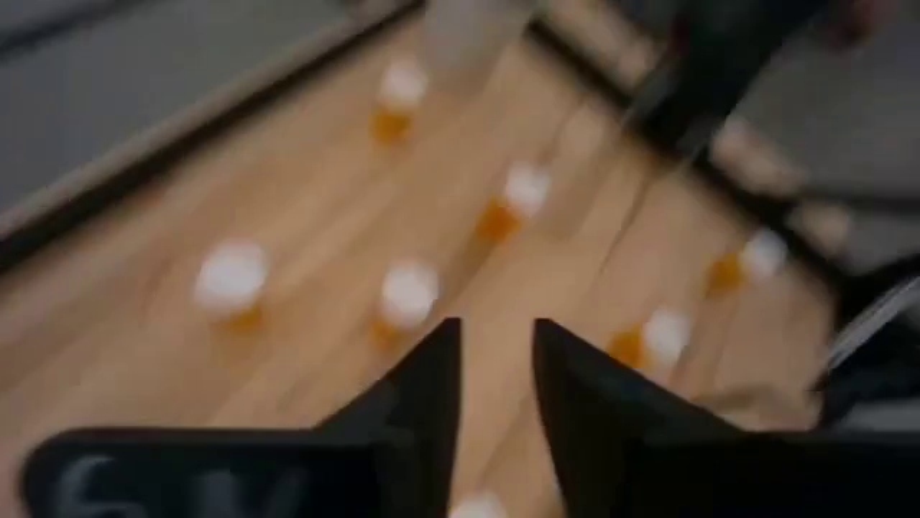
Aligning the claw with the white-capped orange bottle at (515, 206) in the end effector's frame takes 41 mm right and 51 mm down.
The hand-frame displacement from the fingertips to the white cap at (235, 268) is 176 mm left, 62 mm down and 217 mm forward.
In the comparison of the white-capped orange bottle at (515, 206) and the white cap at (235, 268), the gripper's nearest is the white cap.
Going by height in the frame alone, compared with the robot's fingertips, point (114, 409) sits lower.
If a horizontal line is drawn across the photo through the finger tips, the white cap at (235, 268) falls above it.
